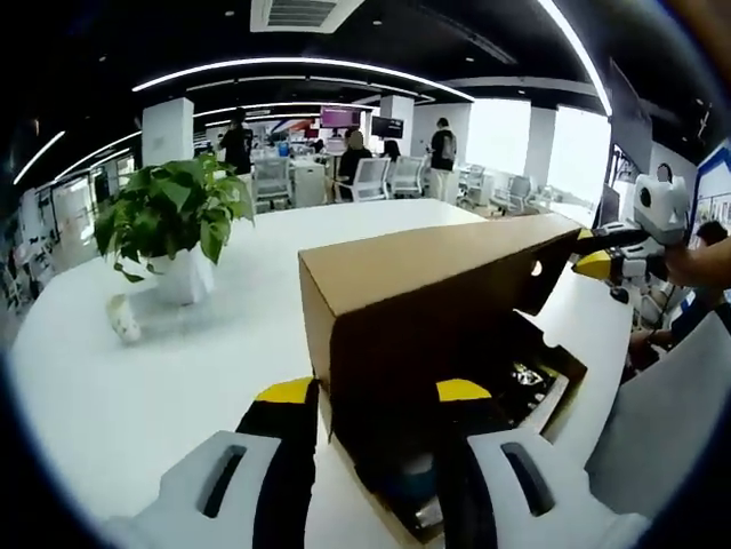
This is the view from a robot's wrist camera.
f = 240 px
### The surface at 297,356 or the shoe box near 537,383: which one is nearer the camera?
shoe box near 537,383

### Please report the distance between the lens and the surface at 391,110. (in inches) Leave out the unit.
220.5

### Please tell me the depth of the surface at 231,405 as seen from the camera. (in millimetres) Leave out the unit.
241

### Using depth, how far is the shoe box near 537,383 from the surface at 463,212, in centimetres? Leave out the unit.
103.5

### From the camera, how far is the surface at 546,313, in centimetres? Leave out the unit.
44.1

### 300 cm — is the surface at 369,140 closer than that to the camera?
no

